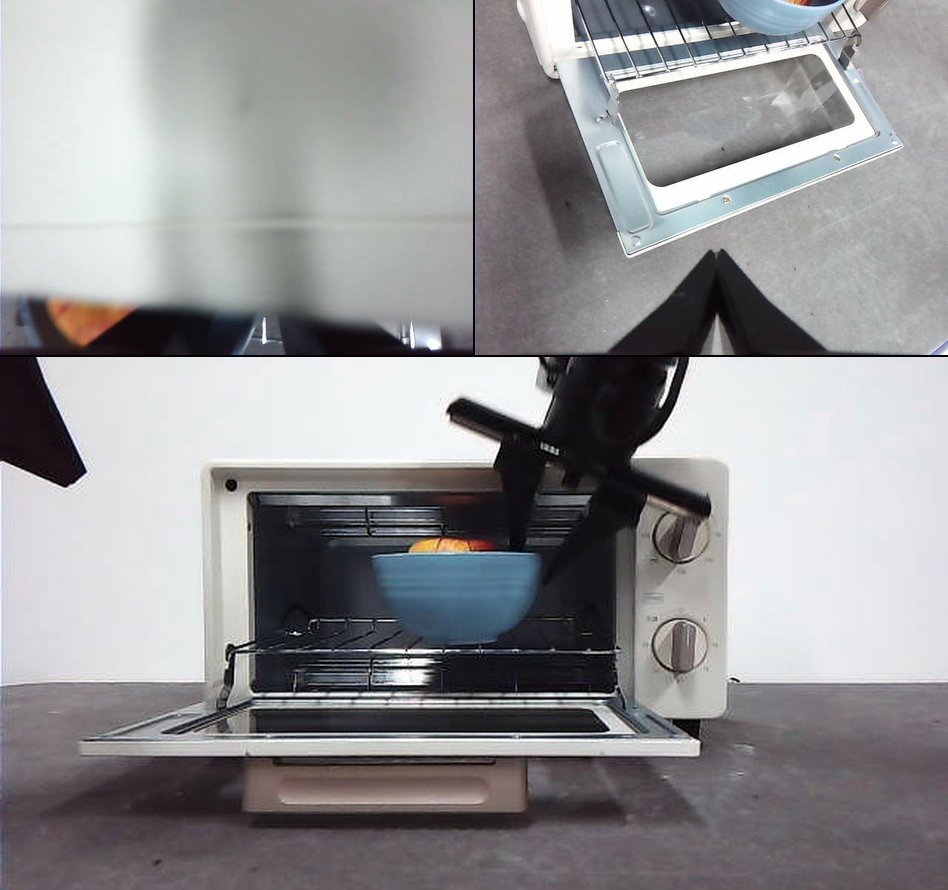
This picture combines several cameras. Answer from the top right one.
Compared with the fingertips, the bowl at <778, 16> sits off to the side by 4.6 cm right.
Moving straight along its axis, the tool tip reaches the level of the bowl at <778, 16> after 18.0 cm.
